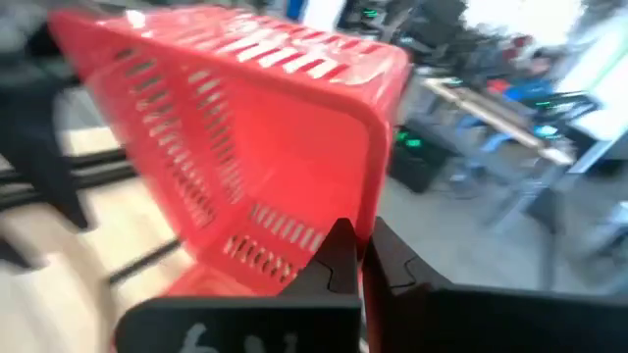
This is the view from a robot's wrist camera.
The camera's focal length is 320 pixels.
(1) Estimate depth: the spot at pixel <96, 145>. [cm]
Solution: 64.5
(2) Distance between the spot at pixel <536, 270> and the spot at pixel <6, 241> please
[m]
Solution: 3.176
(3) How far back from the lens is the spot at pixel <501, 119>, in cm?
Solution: 263.7
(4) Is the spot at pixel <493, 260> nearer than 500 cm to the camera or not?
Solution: Yes.
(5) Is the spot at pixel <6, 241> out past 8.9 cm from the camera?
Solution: Yes.
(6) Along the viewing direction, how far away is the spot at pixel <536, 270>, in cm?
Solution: 257.2
